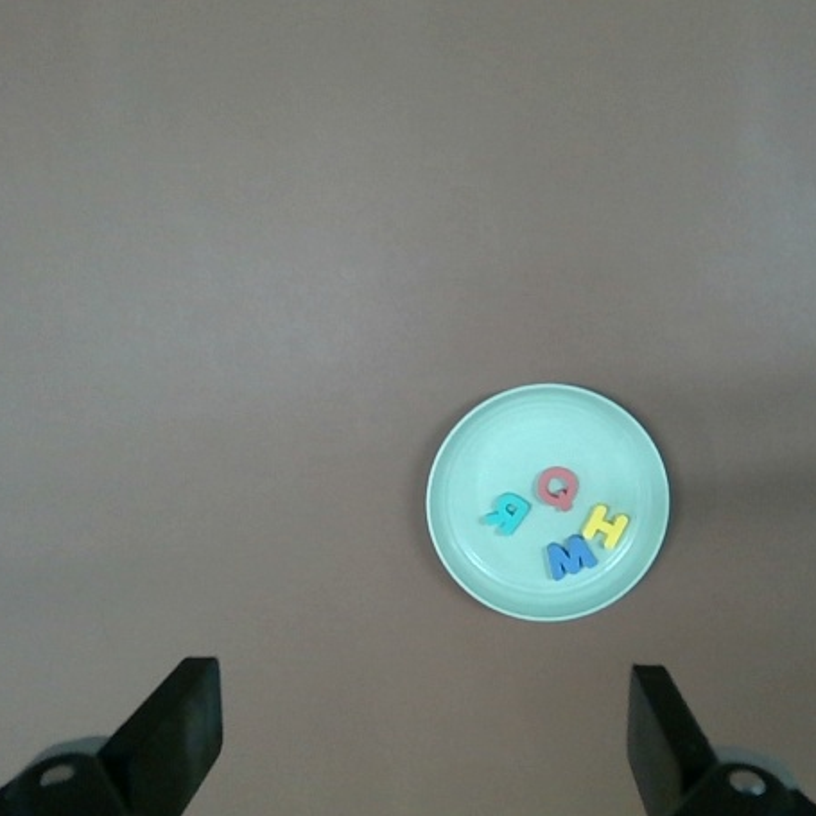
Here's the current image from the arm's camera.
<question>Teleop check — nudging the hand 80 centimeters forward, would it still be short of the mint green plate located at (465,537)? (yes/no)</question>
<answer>no</answer>
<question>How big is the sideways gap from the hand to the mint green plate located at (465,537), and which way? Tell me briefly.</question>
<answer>0.6 centimeters to the right to line up with the mint green plate located at (465,537).</answer>
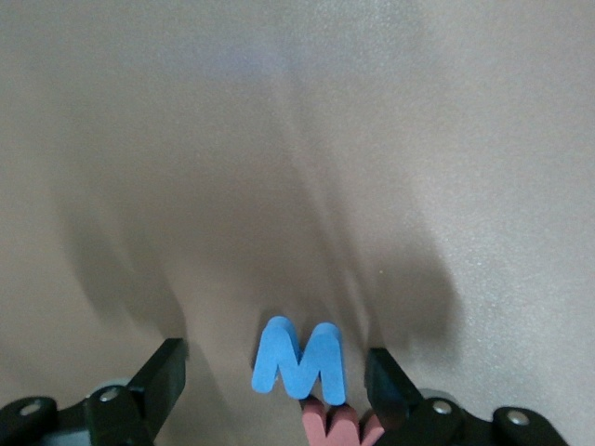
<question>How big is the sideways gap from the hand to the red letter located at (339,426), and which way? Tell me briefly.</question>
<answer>2.6 centimeters to the right to line up with the red letter located at (339,426).</answer>
